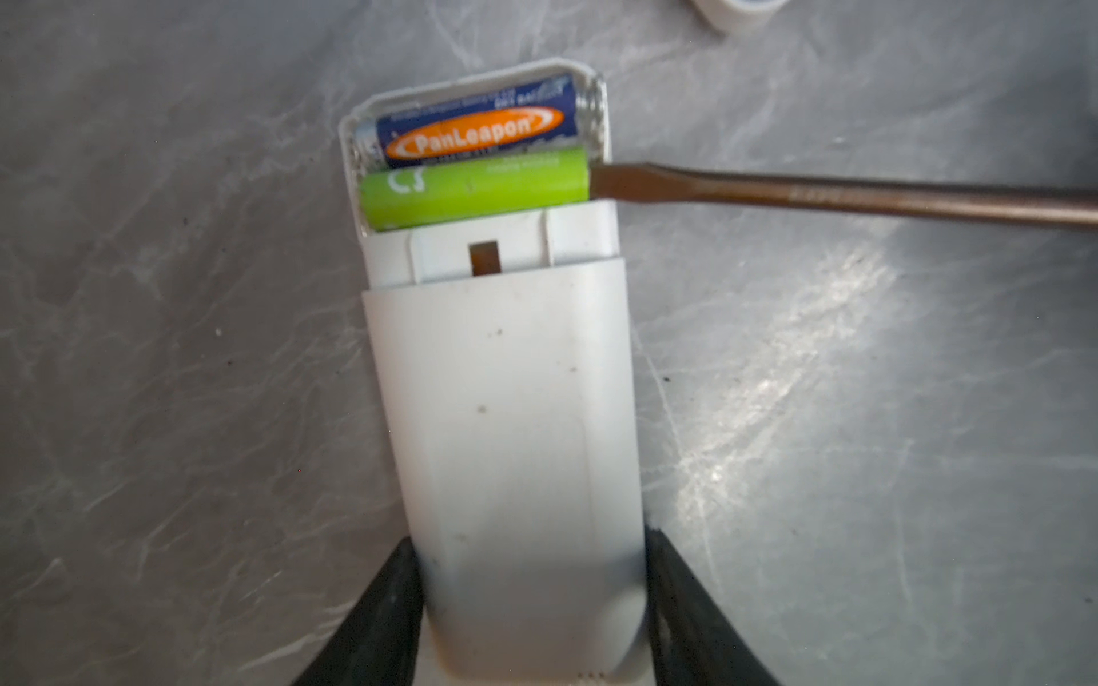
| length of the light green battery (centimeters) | 4.3 |
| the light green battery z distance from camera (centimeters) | 7.2 |
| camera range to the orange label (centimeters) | 7.1 |
